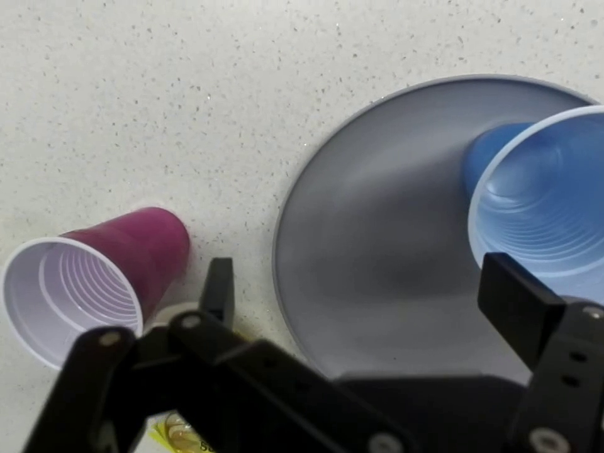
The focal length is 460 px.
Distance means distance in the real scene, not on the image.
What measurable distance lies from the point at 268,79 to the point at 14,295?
215 millimetres

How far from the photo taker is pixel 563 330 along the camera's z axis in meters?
0.108

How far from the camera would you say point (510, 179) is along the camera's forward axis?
313 millimetres

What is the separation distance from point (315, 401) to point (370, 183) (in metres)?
0.259

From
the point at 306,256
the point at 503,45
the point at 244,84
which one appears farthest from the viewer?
the point at 306,256

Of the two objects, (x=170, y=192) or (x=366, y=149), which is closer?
(x=366, y=149)

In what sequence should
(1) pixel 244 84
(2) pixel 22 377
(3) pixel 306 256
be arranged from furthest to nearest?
(2) pixel 22 377 > (3) pixel 306 256 > (1) pixel 244 84

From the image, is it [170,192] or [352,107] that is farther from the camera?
[170,192]

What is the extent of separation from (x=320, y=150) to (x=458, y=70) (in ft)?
0.329

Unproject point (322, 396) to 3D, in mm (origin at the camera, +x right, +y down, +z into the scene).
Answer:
(3, 30, 81)

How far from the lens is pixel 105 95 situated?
0.337 m

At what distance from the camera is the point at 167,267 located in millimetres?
312

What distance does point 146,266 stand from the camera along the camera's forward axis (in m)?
0.278

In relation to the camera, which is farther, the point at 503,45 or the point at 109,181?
the point at 109,181

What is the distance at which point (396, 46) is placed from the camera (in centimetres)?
30.0

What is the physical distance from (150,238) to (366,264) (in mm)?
158

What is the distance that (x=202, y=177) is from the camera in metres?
0.348

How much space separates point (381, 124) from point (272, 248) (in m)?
0.125

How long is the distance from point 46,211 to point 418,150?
0.997 feet

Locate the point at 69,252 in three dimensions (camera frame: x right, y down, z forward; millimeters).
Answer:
(-159, 18, 303)

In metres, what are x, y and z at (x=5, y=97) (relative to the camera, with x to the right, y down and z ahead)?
(-0.235, -0.102, 0.348)

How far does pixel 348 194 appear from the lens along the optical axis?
332 mm

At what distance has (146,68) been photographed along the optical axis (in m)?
0.326
